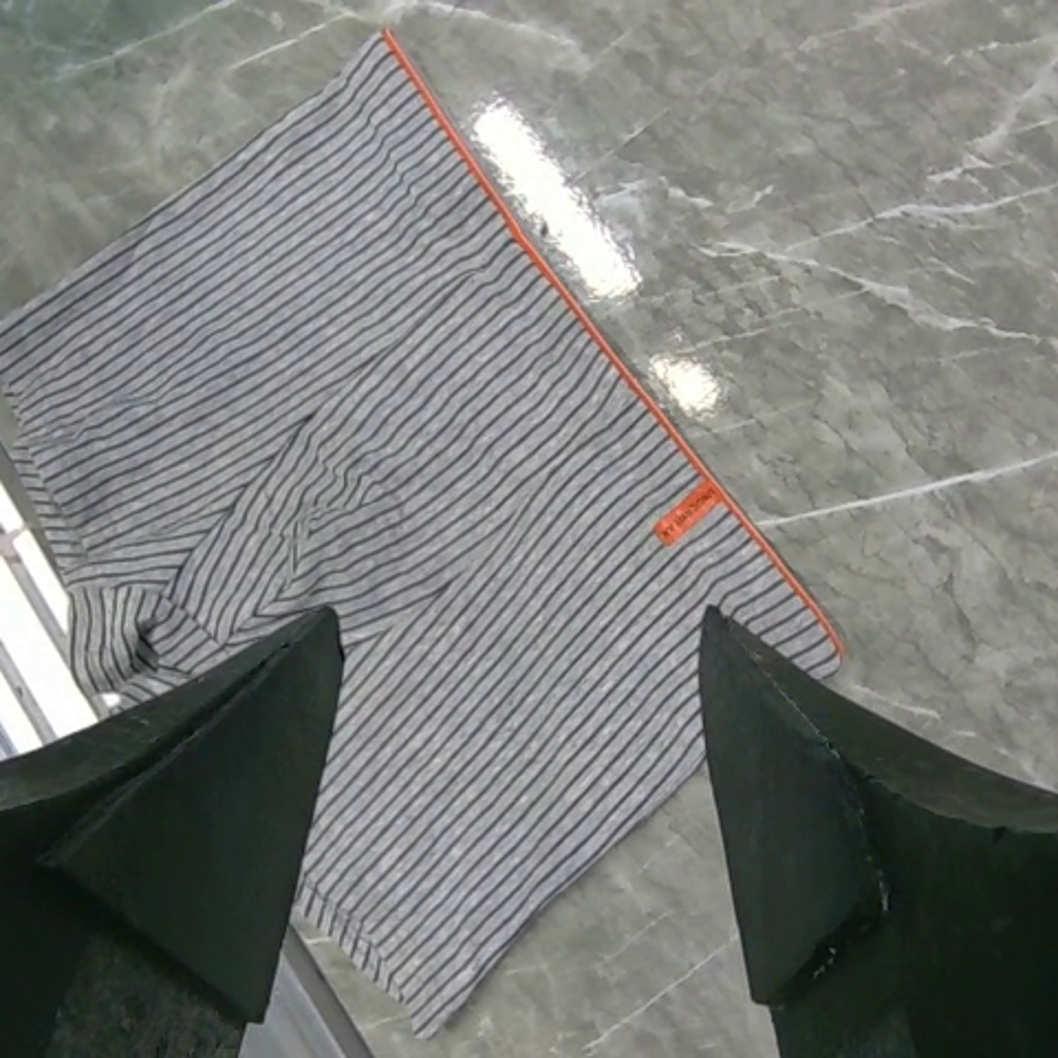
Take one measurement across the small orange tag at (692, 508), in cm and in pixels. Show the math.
Physical size ~ 2.9 cm
Endpoints: (660, 539), (715, 488)
Apparent size = sqrt((715 - 660)**2 + (539 - 488)**2) = 75 px
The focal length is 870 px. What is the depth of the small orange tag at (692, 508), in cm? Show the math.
Distance = focal length * physical size / apparent size = 870 * 2.9 / 75 = 33.6 cm
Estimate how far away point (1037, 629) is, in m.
0.319
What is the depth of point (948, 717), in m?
0.323
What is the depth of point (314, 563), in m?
0.366
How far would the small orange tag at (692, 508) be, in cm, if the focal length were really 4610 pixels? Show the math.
Distance = focal length * physical size / apparent size = 4610 * 2.9 / 75 = 178.3 cm
